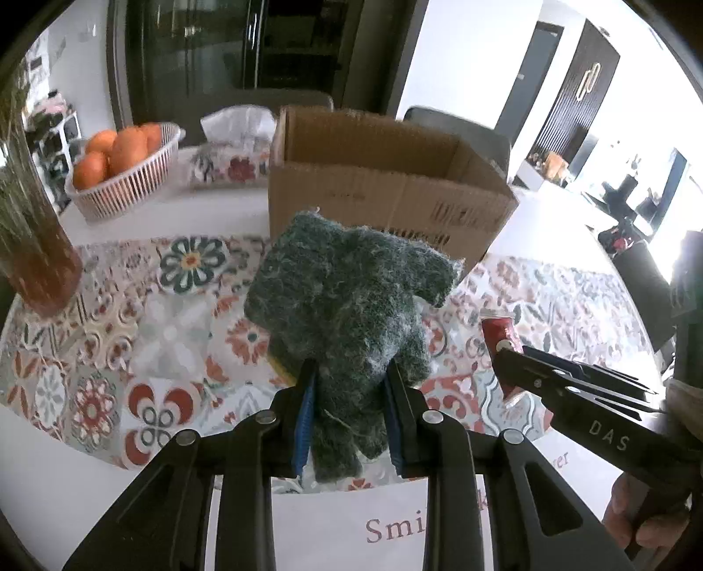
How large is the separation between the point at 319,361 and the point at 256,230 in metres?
0.271

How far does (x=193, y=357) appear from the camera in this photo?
0.757 feet

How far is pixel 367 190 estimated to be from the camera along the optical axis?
19.9cm

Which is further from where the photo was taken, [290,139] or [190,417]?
[290,139]

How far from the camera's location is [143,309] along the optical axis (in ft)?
0.805

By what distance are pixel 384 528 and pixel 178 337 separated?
0.269 meters

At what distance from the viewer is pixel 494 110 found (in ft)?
3.527

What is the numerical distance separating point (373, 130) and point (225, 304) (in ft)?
0.872

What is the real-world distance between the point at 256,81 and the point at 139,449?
1.504 m

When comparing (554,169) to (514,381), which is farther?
(554,169)

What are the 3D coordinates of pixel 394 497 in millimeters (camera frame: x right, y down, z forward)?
(41, 175, 189)

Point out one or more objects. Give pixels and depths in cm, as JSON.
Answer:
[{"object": "floral tissue box", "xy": [229, 154], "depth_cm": 34.8}, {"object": "open cardboard box", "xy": [382, 185], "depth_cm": 19.6}, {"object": "fuzzy dark green knitted cloth", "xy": [352, 299], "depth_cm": 11.5}]

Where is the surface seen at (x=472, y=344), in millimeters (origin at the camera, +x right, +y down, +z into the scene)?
(148, 54, 293)

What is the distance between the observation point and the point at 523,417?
0.809 feet

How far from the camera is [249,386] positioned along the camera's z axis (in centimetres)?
22.7

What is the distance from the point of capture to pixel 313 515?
0.171 meters

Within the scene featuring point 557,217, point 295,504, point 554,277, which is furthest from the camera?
point 557,217

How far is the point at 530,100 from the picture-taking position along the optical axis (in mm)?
1732
